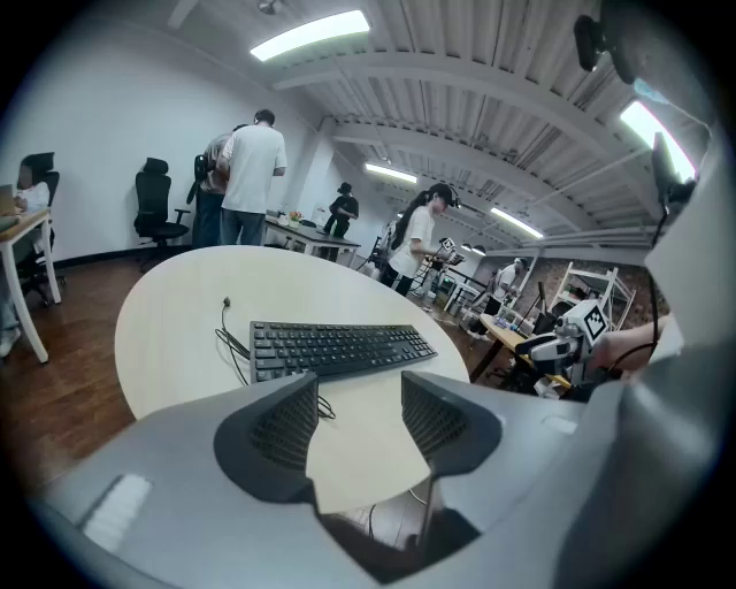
Between the point at (235, 197) and the point at (227, 215), what's the distance in cm? Reply in plain English.
Roughly 16.9cm.
Between the point at (457, 390) and the point at (232, 185), what's the distance in cm? Reply in plain English.
Roughly 168.8cm.
Between the point at (276, 138) and the point at (267, 162), what's the distance in cm? Reply in plain English.
Roughly 21.7cm.
Work out which of the point at (267, 162) and the point at (457, 390) is closer to the camera. Reply in plain English.
That would be the point at (457, 390).
So how far away from us is the point at (232, 185) in this picture in cm? Reply in plain English.
Somewhere near 103.4cm.
Give me the depth of the point at (227, 215). Answer in cm. Reply in plain English.
Its depth is about 112.6cm.
What depth does the camera see the point at (276, 138) at in cm? Reply in plain English.
102.7cm from the camera.
Which one's further back, the point at (235, 197) or the point at (280, 353)? Reply in plain English.
The farther one is the point at (235, 197).
